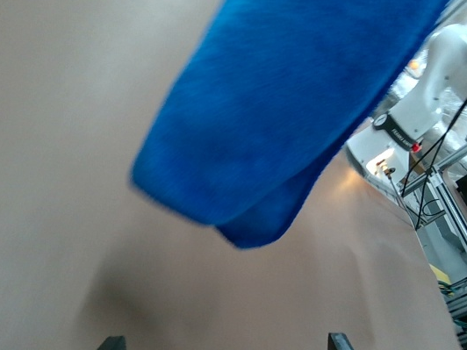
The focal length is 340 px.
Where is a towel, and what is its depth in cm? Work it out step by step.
Location: (283, 77)
Edges: (207, 32), (349, 135)
Size in the image = sqrt((349 - 207)**2 + (135 - 32)**2) = 175 px
Physical size ~ 10.8 cm
Depth = focal length * physical size / size in the image = 340 * 10.8 / 175 = 21.0 cm
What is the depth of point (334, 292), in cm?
53.7
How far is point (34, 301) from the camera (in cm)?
26.7
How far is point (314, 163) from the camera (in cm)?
23.0
